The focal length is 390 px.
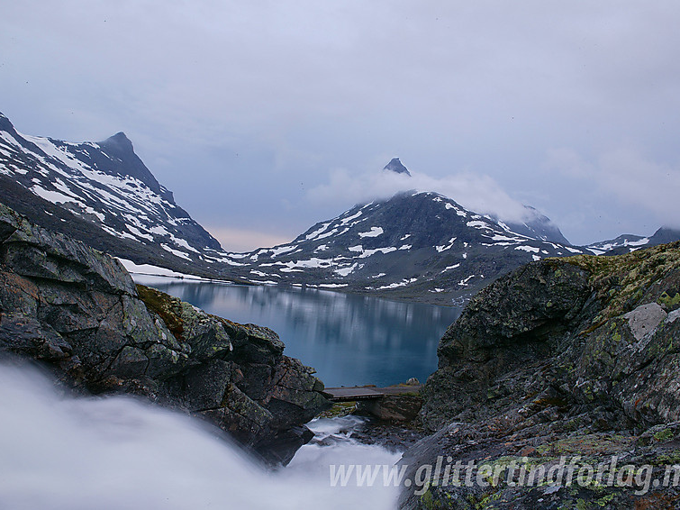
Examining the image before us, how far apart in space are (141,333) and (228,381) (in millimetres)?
5372

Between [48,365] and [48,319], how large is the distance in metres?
1.60

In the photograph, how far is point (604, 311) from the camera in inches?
581

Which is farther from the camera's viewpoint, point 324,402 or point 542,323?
point 324,402

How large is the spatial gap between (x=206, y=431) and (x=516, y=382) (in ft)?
45.7

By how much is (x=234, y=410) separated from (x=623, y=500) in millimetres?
16406

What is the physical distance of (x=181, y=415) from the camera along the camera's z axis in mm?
16473

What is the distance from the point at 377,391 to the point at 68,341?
29.4 m

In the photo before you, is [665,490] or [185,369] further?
[185,369]

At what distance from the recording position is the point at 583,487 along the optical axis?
21.2 ft

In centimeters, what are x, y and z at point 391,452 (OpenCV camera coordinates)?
(340, 1293, 2550)

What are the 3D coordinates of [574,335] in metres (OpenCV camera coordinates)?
(10.37, 3.57, 16.89)

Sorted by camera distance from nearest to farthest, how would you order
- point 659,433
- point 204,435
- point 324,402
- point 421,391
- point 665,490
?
point 665,490, point 659,433, point 204,435, point 324,402, point 421,391

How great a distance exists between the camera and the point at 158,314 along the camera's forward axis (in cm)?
1730

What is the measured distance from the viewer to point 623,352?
10271 mm

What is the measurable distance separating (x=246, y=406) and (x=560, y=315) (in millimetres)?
16138

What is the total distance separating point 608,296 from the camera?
16.0m

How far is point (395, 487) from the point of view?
13813 mm

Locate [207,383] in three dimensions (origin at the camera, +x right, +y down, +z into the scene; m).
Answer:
(-6.10, 5.95, 18.44)

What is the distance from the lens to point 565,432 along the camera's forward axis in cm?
1001

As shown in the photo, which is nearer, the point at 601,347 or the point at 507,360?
the point at 601,347

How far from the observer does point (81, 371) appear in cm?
1381

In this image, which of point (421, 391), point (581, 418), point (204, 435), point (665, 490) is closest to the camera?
point (665, 490)
